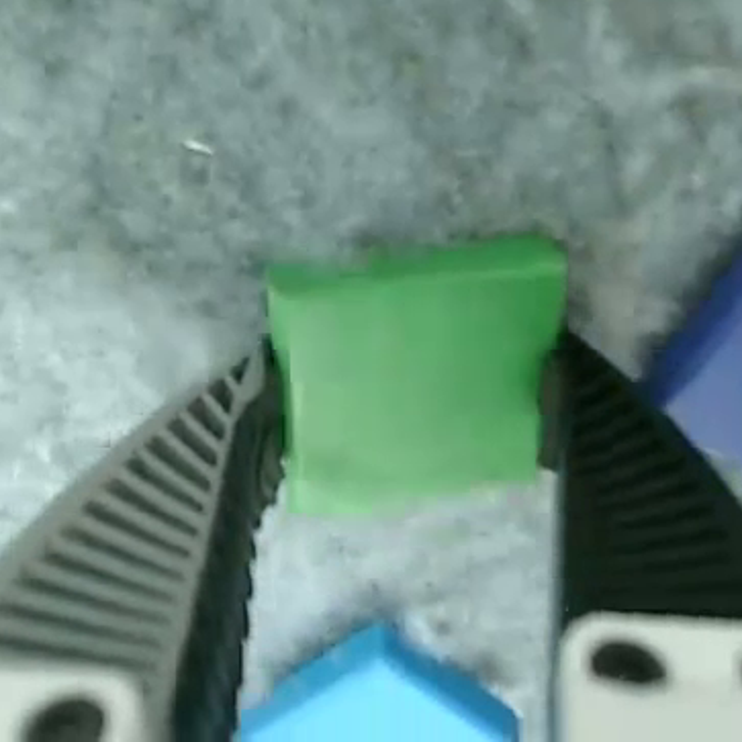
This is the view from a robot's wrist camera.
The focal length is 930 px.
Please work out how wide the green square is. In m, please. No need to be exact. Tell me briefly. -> Around 0.03 m across.
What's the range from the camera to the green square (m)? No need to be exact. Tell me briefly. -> Roughly 0.12 m.
